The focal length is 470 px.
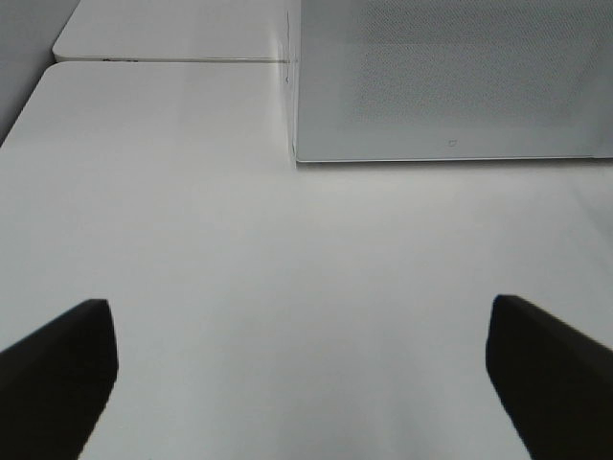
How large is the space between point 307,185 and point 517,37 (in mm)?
234

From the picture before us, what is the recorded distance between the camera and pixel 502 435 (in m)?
0.329

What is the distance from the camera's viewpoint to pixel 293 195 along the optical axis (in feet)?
1.603

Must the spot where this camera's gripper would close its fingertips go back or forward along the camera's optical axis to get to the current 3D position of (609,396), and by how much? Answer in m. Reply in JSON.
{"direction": "back", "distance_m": 0.042}

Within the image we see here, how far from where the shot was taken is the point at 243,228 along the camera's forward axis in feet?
1.504

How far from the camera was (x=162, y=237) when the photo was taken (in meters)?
0.451

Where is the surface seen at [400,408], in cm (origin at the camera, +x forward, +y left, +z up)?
(34.1, -6.9, -14.3)

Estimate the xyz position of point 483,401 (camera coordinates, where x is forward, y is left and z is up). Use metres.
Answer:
(0.344, -0.129, -0.138)

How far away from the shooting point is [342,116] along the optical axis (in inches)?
18.05

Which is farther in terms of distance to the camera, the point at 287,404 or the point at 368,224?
the point at 368,224

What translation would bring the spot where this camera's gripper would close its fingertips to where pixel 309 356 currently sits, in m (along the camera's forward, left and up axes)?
(0.248, -0.004, -0.083)

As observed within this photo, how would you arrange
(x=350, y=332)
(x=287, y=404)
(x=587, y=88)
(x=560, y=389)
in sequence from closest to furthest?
1. (x=560, y=389)
2. (x=287, y=404)
3. (x=350, y=332)
4. (x=587, y=88)

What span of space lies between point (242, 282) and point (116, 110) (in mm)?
309

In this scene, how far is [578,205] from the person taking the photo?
48.0 centimetres

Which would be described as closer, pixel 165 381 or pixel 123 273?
pixel 165 381

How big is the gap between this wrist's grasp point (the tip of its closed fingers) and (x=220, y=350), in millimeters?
271

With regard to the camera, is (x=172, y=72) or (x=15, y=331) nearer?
(x=15, y=331)

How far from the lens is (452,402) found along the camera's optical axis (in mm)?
344

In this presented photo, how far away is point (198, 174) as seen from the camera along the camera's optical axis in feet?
1.672

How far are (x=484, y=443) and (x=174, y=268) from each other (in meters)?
0.280

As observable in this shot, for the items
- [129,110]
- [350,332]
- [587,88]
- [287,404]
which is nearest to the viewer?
[287,404]

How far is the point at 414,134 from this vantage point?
19.08 inches

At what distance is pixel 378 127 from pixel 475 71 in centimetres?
10.1

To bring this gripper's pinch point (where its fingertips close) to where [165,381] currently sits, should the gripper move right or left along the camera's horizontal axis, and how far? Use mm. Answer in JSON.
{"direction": "left", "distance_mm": 104}

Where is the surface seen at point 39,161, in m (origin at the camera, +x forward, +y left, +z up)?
(0.523, 0.291, 0.052)

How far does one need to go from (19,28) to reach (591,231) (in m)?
0.702

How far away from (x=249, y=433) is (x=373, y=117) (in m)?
0.300
